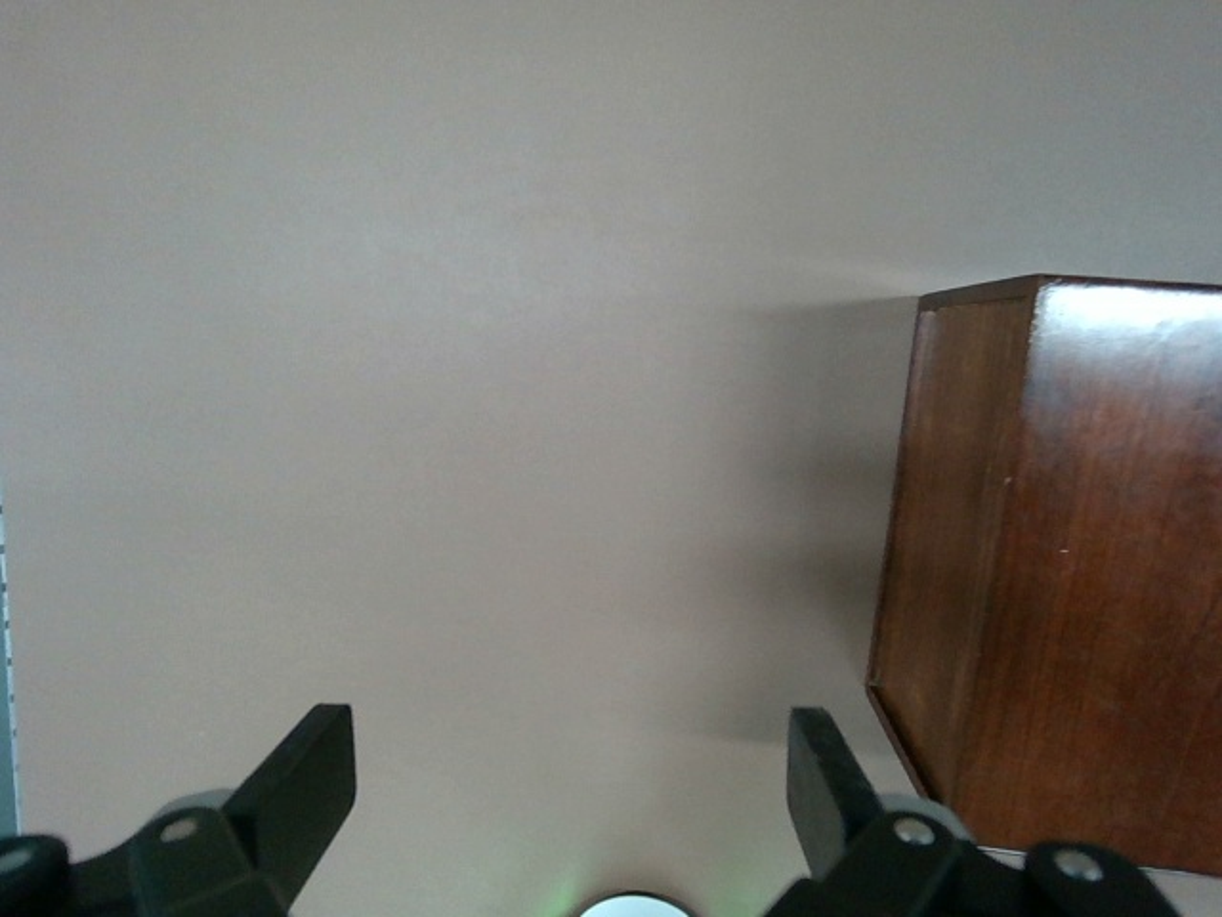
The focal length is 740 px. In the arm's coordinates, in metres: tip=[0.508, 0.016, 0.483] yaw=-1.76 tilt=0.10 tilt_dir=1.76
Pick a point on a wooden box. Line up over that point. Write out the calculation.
Wooden box: pixel (1045, 660)
Where the gripper would land: (658, 467)
Gap right in the image ≈ 0.233 m
Gap up in the image ≈ -0.088 m
Image right, in the arm's axes = (cos(yaw), sin(yaw)) = (cos(-1.76), sin(-1.76)) = (-0.188, -0.982)
Image up, in the arm's axes = (-sin(yaw), cos(yaw)) = (0.982, -0.188)
Move = gap right · image right + gap up · image up = 0.233 · (-0.188, -0.982) + (-0.088) · (0.982, -0.188) = (-0.130, -0.212) m
Target = tip + move = (0.508, 0.016) + (-0.130, -0.212) = (0.378, -0.196) m
Distance to move = √((-0.130)² + (-0.212)²) = 0.249 m
Lined up before moving (within 0.02 m)? 0.249 ≥ 0.02, so no
